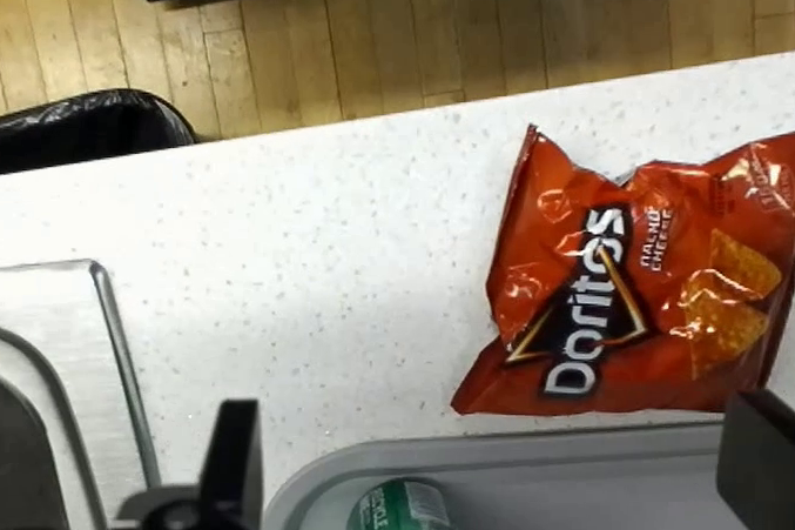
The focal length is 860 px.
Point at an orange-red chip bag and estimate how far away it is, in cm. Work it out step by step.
Position in the image: (644, 267)
Edges: (634, 410), (635, 171)
Size in the image = √((635 - 634)² + (410 - 171)²) = 239 px
Actual size ≈ 10.0 cm
Distance = focal length × actual size / size in the image = 860 × 10.0 / 239 = 36.0 cm
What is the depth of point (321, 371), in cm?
40.6
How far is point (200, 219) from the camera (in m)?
0.39
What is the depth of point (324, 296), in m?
0.40
